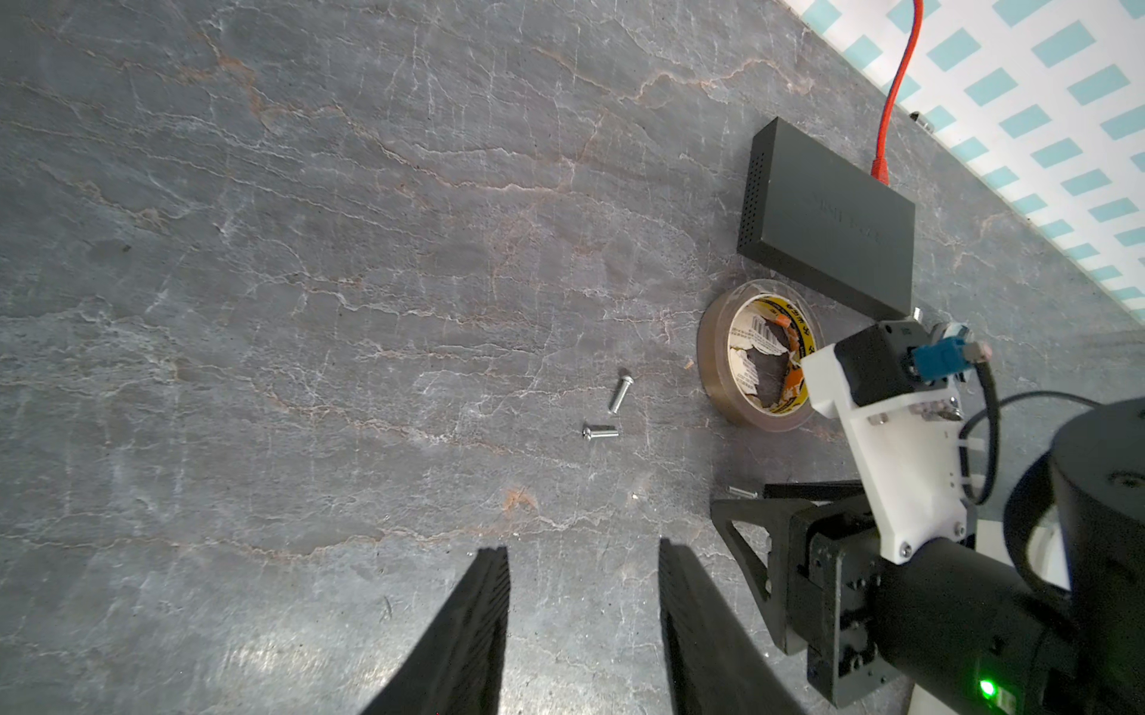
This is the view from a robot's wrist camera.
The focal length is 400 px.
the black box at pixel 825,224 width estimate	11 centimeters
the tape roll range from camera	29 centimeters
